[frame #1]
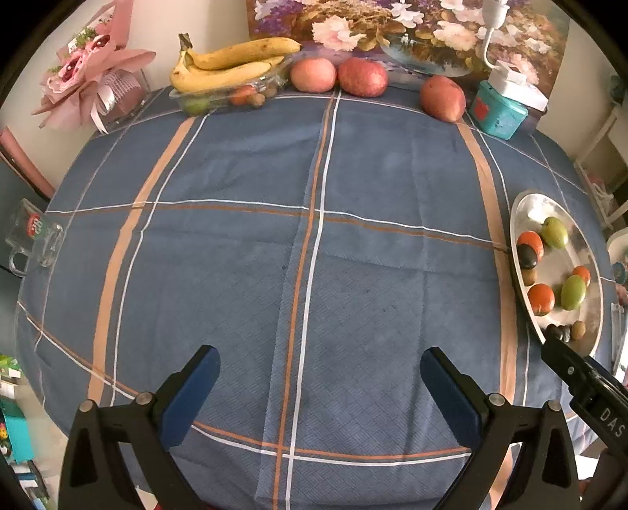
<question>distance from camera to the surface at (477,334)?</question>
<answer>185 millimeters</answer>
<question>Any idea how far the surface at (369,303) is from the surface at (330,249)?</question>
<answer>59 millimeters</answer>
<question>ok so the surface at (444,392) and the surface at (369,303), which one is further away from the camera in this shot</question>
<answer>the surface at (369,303)</answer>
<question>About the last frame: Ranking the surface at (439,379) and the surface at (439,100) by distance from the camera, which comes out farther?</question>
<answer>the surface at (439,100)</answer>
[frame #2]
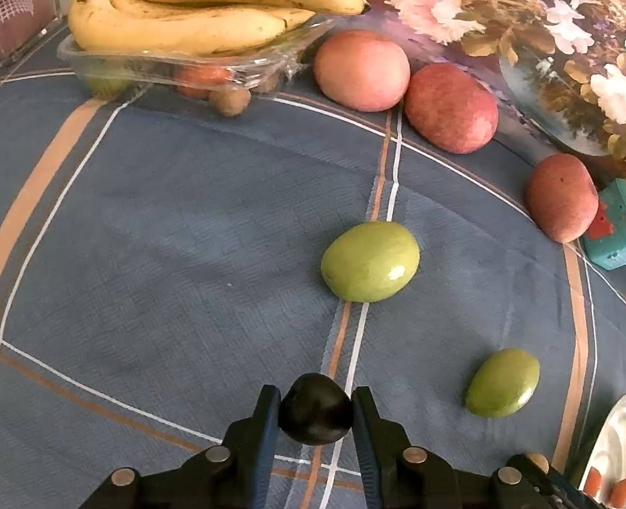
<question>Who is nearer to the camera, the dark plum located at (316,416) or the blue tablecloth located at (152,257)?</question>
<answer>the dark plum</answer>
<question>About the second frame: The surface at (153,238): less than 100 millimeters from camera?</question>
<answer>no</answer>
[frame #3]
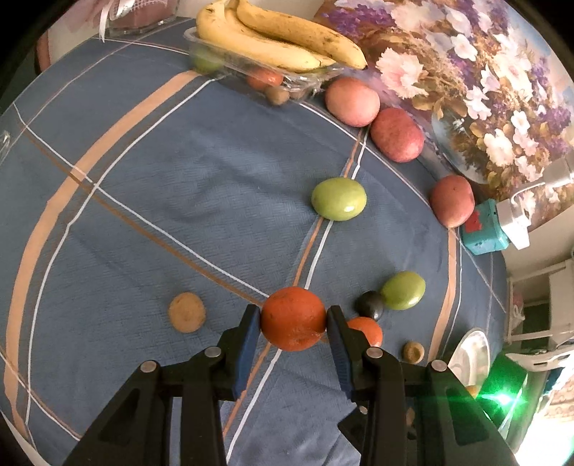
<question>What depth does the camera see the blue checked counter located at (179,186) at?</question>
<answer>157 millimeters</answer>
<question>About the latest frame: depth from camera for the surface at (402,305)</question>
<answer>186 millimeters</answer>
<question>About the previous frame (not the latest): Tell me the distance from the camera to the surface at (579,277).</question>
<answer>232 millimeters</answer>
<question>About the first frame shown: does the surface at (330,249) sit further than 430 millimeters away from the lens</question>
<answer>no</answer>
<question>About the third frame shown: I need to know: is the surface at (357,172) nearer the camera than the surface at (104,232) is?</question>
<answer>no</answer>
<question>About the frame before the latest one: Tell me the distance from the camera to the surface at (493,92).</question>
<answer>242 millimeters</answer>
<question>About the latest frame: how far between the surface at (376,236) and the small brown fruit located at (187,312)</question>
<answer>189 millimeters</answer>
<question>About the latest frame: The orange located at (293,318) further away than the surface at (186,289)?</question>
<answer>no</answer>
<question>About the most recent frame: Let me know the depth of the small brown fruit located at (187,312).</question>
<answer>125 millimeters</answer>
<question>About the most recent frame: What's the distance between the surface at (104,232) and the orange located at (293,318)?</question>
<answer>154 millimeters</answer>
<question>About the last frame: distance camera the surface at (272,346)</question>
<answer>157 millimeters</answer>
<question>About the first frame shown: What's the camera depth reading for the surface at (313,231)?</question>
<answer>220 millimeters</answer>
